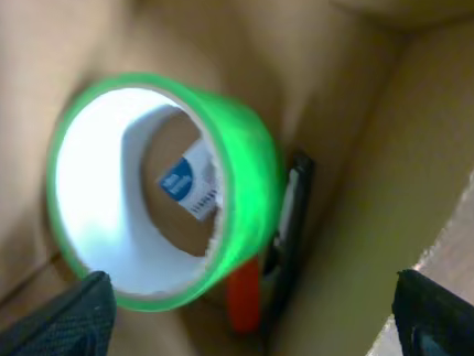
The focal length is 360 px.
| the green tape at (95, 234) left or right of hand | left |
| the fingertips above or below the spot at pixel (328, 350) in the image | above |
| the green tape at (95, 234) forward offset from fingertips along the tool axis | 5.6 centimeters |
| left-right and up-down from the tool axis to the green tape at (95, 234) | left 7.1 centimeters, down 2.5 centimeters |
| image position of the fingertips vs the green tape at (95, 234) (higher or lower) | lower |
